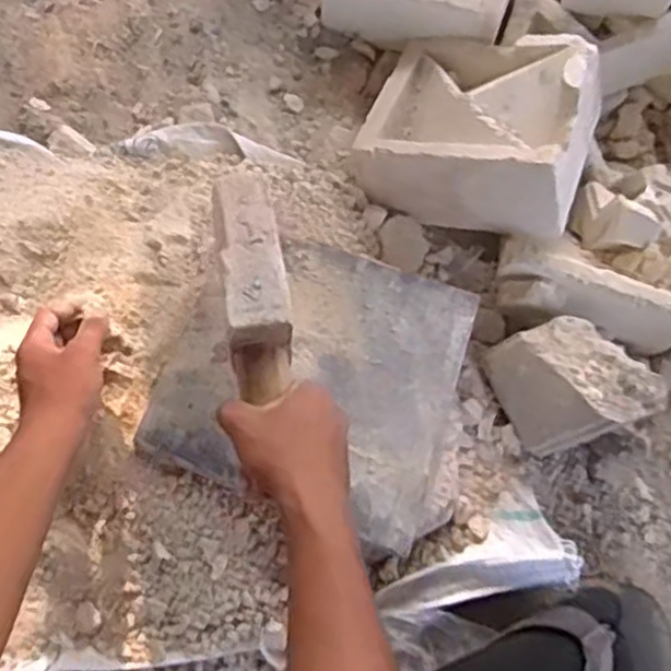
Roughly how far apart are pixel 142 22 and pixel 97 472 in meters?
0.55

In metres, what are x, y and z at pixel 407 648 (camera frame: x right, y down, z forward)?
(0.052, 0.254, 0.707)

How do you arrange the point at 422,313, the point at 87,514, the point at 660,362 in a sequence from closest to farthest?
the point at 87,514, the point at 422,313, the point at 660,362

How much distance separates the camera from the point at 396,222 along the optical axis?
0.83 metres

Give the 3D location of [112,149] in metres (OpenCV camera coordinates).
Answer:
(-0.244, -0.204, 0.811)

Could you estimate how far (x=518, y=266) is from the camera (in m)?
0.79

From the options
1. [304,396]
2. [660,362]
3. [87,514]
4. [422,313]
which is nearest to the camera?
[304,396]

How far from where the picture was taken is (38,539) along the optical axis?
0.48 meters

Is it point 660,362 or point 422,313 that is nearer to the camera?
point 422,313

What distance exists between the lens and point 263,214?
1.994ft

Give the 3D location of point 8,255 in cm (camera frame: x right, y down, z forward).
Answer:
(-31.6, -7.7, 71.3)

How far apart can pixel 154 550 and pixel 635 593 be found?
416 millimetres

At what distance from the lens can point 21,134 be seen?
0.81m

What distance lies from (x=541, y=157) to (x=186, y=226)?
1.095ft

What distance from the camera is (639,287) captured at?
790 mm

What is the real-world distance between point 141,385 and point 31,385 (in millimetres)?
157

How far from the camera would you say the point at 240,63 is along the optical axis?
0.89 m

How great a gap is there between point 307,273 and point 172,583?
29.8 centimetres

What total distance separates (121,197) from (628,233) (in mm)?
507

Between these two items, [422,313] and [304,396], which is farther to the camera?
[422,313]

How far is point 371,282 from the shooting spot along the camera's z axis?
2.492ft

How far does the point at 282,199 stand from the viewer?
2.617 ft
